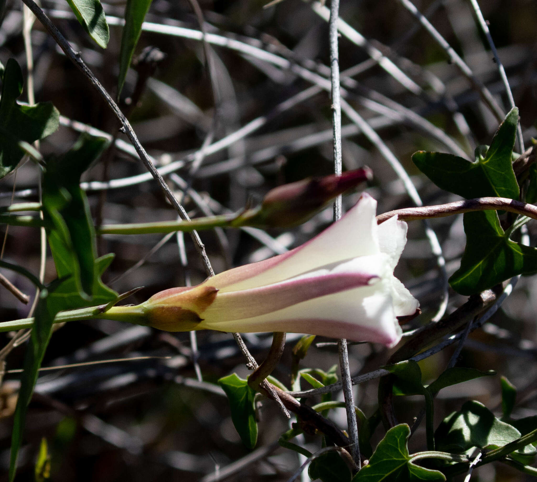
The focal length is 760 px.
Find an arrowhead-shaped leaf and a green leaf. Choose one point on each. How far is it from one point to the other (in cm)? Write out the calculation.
Arrowhead-shaped leaf: pixel (68, 263), depth: about 10.7 cm
Green leaf: pixel (33, 365), depth: about 10.3 cm
Difference in the image plane: about 1.4 cm
Depth difference = 10.7 - 10.3 = 0.4 cm
Distance = sqrt(difference in the image plane^2 + depth difference^2) = sqrt(1.4^2 + 0.4^2) = 1.5 cm
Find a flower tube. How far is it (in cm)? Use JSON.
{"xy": [300, 288], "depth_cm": 11.1}
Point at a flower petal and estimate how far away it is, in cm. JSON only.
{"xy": [329, 317], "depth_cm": 11.1}
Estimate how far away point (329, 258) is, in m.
0.11
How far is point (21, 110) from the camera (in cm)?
13.0
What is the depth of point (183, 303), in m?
0.12
